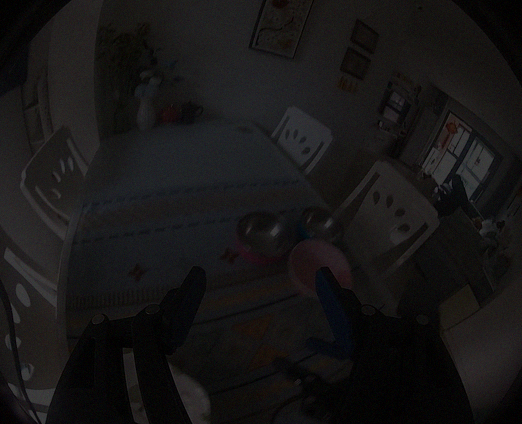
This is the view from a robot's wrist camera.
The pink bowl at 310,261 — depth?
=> 17.1 in
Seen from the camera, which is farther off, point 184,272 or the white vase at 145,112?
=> the white vase at 145,112
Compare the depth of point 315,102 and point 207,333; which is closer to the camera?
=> point 207,333
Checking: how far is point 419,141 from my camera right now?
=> 138.7 in
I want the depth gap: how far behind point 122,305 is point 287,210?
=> 11.2 in
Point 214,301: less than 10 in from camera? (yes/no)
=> no
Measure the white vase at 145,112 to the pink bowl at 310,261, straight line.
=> 34.1 in
